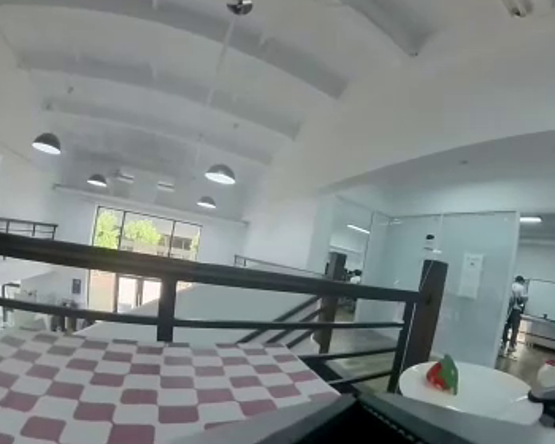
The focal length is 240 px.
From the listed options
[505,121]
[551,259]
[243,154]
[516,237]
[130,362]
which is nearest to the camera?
[130,362]

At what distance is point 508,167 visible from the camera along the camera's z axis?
2638 mm

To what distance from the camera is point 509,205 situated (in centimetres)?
250.9

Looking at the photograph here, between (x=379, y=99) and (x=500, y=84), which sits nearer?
(x=500, y=84)

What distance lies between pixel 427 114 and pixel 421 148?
14.97 inches

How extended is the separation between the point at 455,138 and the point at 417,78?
1.104m

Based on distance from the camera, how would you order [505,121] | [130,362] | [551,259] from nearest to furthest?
[130,362], [505,121], [551,259]

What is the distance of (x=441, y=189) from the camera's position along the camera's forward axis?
3.717m

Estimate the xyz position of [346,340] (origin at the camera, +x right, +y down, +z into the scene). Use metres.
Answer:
(1.022, 1.839, 3.324)

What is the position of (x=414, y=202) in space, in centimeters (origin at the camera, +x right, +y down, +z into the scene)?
(261.2, -49.2, 422.7)

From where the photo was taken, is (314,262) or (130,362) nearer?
(130,362)

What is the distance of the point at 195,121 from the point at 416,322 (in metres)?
5.490

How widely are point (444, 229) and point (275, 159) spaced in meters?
4.222

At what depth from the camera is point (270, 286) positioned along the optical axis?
1070 mm

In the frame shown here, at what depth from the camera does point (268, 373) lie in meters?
0.685

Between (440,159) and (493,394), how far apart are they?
226.5cm

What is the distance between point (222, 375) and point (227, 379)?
36mm

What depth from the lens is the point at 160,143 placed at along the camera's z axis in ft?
20.019

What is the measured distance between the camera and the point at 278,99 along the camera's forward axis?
4337mm

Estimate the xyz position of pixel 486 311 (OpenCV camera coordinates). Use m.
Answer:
(2.951, 1.179, 2.410)

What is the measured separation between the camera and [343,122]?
3479 millimetres

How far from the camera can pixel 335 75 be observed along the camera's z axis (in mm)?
3533

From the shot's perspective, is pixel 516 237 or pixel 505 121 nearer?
pixel 505 121
